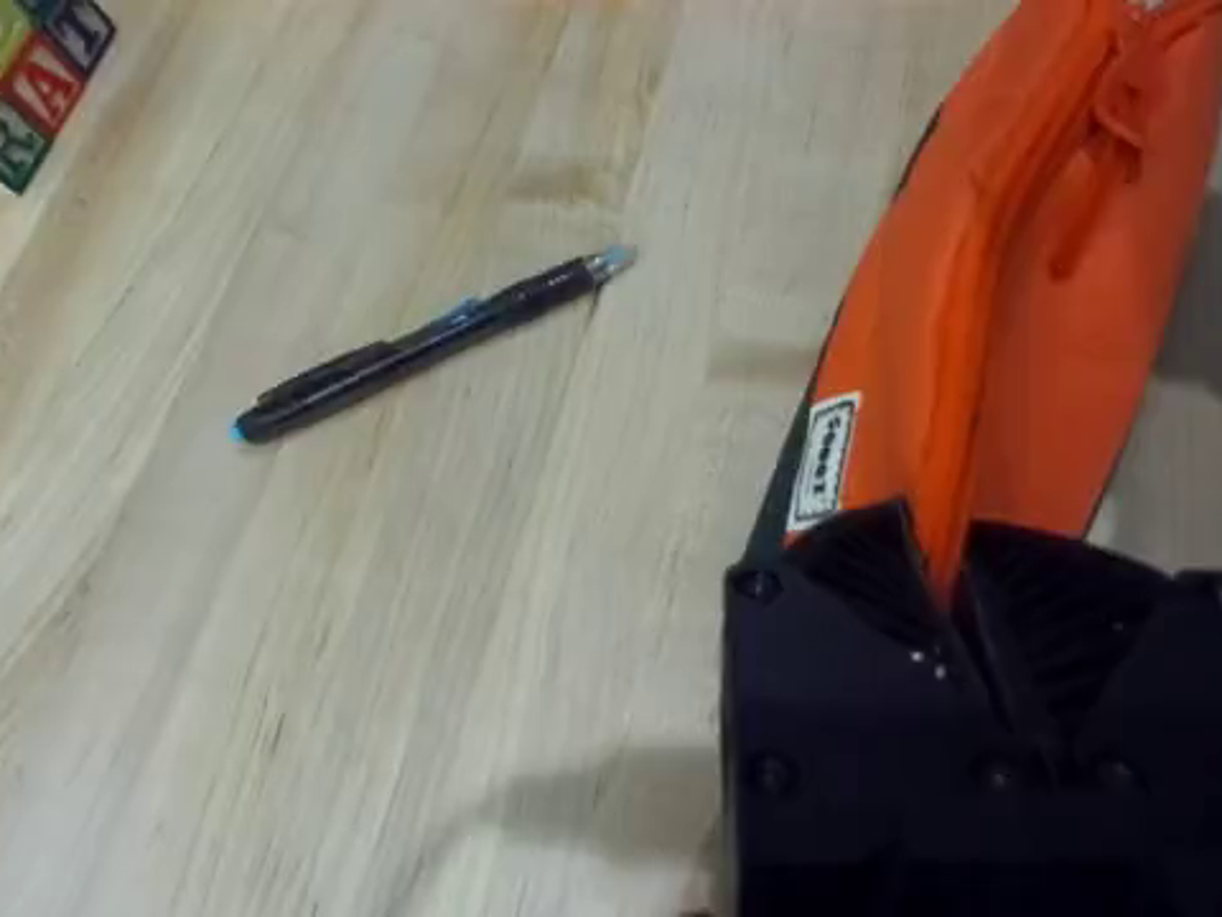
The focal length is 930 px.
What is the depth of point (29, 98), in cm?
36.2
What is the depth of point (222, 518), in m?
0.302
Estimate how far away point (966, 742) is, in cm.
11.2
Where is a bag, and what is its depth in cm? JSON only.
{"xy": [978, 385], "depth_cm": 20.7}
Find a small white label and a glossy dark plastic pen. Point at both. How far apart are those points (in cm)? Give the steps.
Small white label: pixel (813, 492), depth ≈ 23.0 cm
Glossy dark plastic pen: pixel (355, 373), depth ≈ 31.1 cm
Difference across the image ≈ 15.0 cm
Depth difference = 31.1 - 23.0 = 8.1 cm
Distance = √(difference across the image² + depth difference²) = √(15.0² + 8.1²) = 17.0 cm
